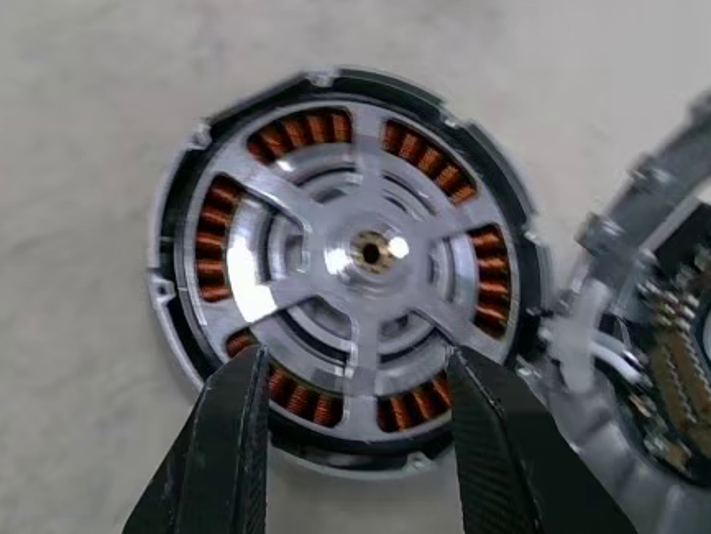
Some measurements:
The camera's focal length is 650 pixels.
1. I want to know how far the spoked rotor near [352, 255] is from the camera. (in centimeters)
approximately 12.4 cm
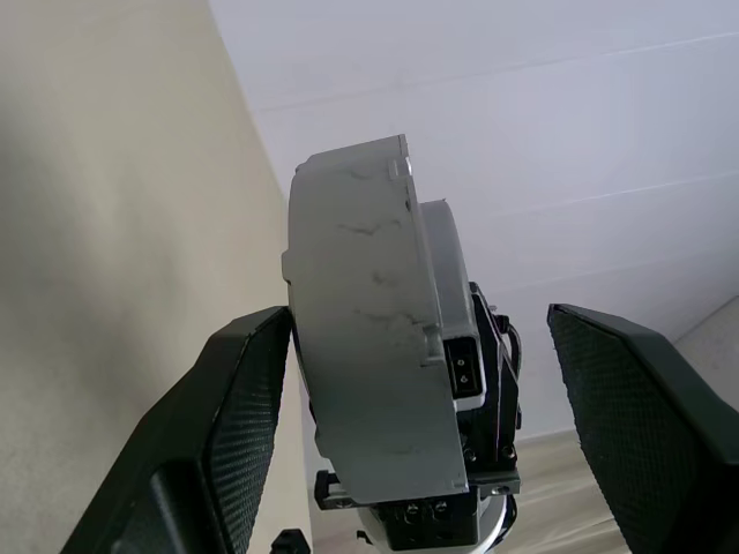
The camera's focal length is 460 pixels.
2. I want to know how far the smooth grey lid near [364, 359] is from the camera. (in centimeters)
approximately 8.8 cm
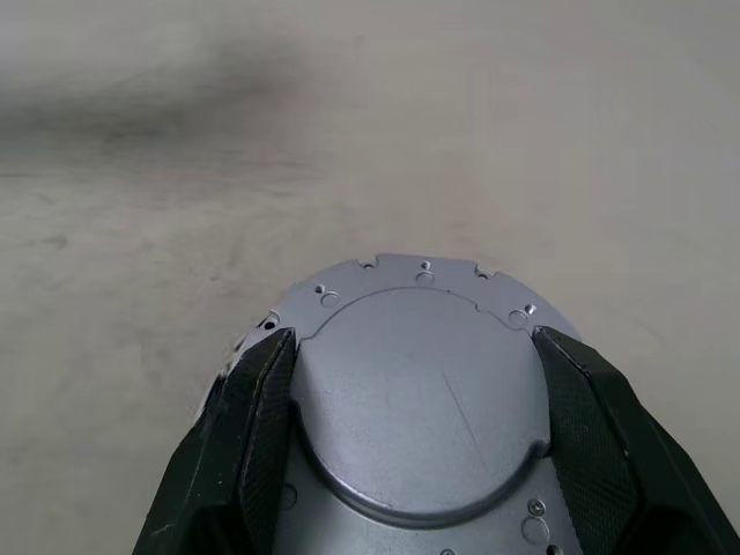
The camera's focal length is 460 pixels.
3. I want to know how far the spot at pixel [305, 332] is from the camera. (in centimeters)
approximately 10.3 cm
